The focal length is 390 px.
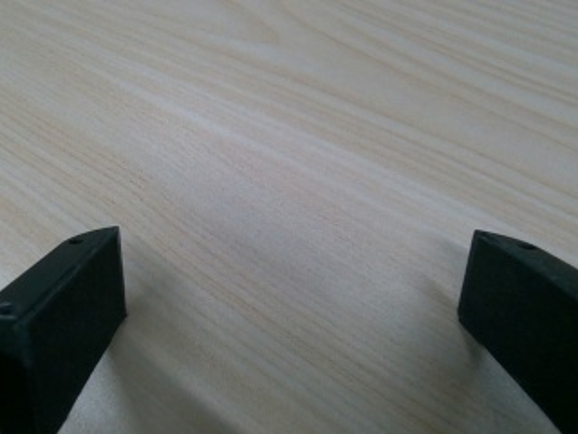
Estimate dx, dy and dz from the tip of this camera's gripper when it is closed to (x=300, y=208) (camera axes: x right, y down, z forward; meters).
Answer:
(0.005, -0.009, 0.002)

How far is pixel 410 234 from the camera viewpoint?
4.48 inches

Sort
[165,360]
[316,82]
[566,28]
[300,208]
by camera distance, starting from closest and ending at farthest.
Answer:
1. [165,360]
2. [300,208]
3. [316,82]
4. [566,28]

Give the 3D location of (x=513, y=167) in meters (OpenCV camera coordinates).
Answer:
(0.069, -0.015, 0.128)

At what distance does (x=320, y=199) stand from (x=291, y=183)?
1.0 cm

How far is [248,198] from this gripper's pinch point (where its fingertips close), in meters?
0.02

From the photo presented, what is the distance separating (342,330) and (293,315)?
0.01m

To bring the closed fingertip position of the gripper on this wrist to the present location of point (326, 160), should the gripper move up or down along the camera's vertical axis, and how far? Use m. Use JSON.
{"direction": "up", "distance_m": 0.024}

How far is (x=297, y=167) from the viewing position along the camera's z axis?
12.2 cm

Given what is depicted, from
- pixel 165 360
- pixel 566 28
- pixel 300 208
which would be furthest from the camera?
pixel 566 28

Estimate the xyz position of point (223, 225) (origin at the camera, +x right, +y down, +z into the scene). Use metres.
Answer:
(-0.019, 0.002, 0.110)

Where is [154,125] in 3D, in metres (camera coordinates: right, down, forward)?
(-0.044, -0.030, 0.126)

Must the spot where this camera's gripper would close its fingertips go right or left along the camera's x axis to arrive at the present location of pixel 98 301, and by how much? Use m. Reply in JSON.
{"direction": "left", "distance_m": 0.034}

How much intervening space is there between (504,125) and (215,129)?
95 mm

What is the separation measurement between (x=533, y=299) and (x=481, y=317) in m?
0.02

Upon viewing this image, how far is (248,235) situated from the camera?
0.11 meters

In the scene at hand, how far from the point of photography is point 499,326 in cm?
7.3

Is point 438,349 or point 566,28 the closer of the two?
point 438,349

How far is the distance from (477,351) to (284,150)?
0.08 meters

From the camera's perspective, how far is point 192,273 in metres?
0.10

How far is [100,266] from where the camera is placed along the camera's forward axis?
0.237 ft

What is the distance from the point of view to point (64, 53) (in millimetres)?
139

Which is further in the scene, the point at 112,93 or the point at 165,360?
the point at 112,93

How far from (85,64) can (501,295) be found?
146 mm

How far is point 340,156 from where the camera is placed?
125mm

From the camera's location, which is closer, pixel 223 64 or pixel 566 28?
pixel 223 64

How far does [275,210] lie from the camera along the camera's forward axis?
114 mm
